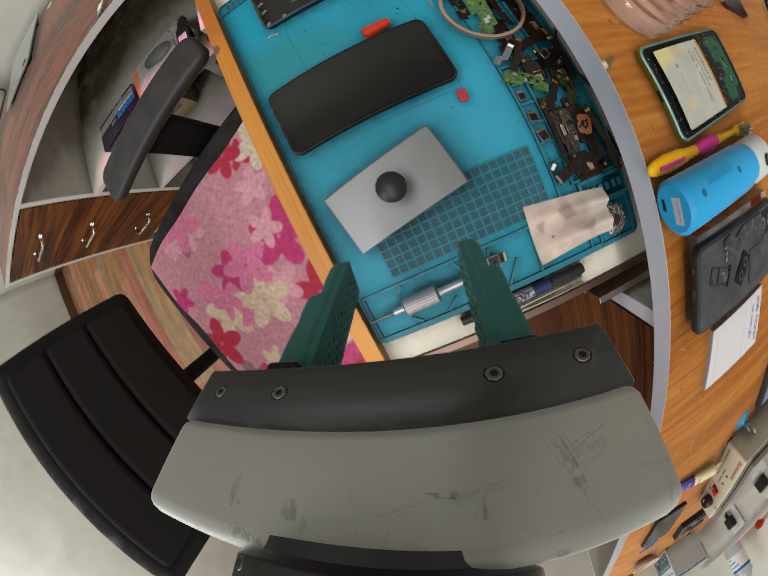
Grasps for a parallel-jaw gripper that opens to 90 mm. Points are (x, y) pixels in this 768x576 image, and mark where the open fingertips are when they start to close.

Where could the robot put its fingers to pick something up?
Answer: [[339, 49], [381, 122]]

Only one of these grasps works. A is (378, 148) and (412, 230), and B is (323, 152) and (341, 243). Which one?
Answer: A

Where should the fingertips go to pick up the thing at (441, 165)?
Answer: [[367, 153], [423, 228]]

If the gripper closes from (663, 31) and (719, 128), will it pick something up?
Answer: No

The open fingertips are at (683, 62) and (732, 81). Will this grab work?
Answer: No

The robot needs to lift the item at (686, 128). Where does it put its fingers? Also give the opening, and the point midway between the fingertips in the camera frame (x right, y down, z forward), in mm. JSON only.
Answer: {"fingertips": [[676, 28], [721, 126]], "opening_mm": 88, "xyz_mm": [256, -171, 84]}

